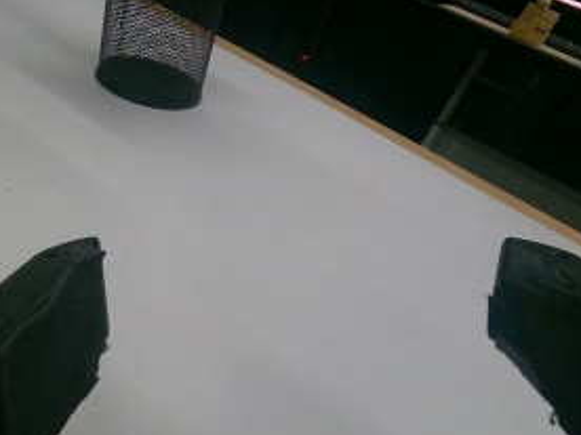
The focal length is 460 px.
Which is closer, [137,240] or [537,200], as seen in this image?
[137,240]

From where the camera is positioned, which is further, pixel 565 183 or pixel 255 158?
pixel 565 183

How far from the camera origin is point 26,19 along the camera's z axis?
0.384 metres

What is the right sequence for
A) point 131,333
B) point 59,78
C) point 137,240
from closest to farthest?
point 131,333 → point 137,240 → point 59,78

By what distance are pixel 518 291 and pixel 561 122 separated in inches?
68.08

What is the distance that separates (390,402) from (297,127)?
0.873ft

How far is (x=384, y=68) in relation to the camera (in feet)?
5.665

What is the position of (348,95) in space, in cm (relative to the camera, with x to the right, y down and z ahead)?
(22.4, -48.0, 183.3)

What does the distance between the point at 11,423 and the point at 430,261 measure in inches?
10.64

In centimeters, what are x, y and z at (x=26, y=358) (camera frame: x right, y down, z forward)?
(-3.7, 2.0, 6.0)

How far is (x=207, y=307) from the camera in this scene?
0.196 metres

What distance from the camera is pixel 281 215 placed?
0.279 meters

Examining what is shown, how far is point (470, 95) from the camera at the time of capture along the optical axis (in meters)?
1.630

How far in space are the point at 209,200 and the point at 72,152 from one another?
0.082 metres

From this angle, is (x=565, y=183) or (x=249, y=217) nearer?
(x=249, y=217)

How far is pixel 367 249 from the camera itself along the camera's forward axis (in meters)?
0.282

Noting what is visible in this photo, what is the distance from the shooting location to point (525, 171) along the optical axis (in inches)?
64.31

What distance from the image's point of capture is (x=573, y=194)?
1589 mm

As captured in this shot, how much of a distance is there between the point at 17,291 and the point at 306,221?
0.727ft

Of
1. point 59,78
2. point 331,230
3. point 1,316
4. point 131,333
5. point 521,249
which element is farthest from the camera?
point 59,78

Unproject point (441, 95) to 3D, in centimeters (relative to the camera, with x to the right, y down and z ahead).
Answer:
(52.6, -42.9, 165.8)

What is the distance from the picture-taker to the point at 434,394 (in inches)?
8.04

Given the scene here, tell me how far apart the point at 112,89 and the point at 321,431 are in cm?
27.6
